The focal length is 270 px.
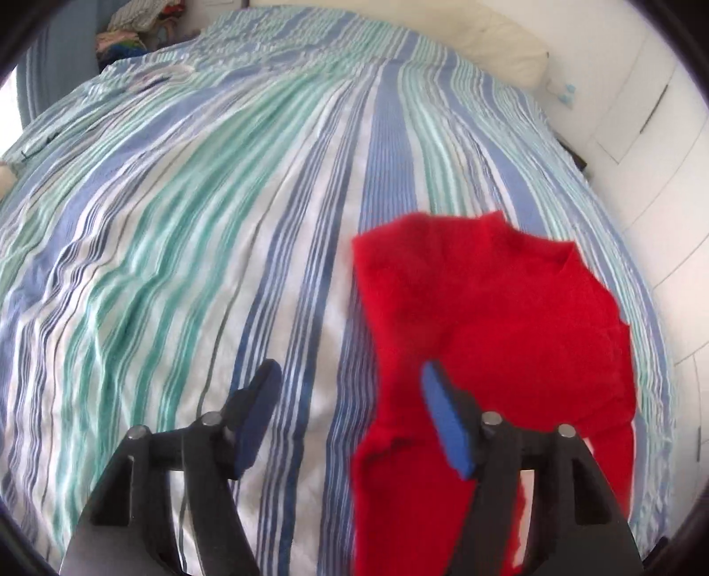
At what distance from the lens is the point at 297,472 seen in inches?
4.57

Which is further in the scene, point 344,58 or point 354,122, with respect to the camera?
point 344,58

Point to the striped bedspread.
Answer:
[199, 221]

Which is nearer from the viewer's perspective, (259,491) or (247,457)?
(247,457)

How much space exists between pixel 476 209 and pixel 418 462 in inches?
9.98

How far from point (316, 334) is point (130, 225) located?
17.5cm

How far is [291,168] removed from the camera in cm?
23.3

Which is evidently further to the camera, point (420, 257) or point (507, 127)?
point (507, 127)

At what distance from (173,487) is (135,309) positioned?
109 mm

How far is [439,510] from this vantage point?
11.4 cm

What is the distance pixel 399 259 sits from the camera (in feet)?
0.622

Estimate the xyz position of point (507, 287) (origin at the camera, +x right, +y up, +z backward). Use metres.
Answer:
(0.137, 0.005, -0.212)

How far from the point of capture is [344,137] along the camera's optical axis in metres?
0.285

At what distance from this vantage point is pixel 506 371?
0.168 metres

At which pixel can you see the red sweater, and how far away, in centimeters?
(488, 319), 18.9 centimeters

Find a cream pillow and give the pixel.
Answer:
[500,44]

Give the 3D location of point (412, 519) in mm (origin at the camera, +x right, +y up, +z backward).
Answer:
(34, -124, -110)

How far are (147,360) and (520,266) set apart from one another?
31.3 centimetres

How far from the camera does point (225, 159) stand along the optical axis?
22.1 cm

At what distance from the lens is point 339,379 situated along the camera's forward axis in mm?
151
